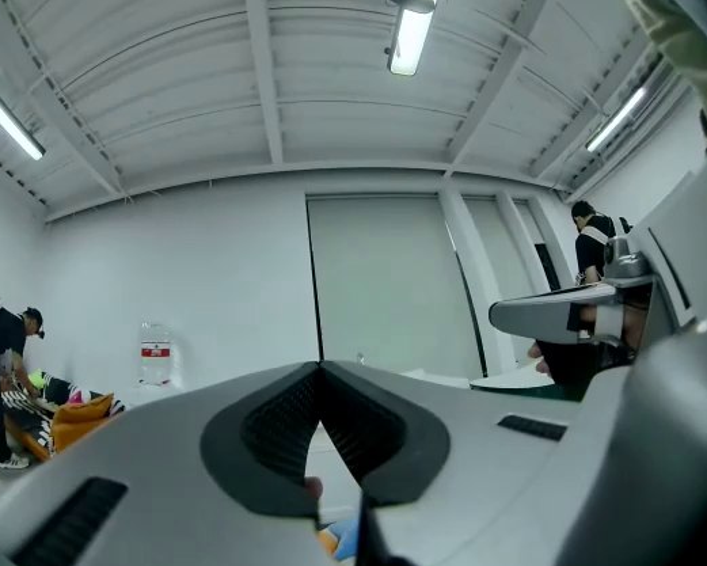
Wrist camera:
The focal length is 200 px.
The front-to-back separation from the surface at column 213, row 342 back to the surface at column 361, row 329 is 0.4 meters.
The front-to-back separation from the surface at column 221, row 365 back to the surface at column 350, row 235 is 0.6 meters.
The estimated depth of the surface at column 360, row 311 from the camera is 1.7 meters.
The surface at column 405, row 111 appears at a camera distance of 1.4 meters.
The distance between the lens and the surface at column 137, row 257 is 1.2 meters.
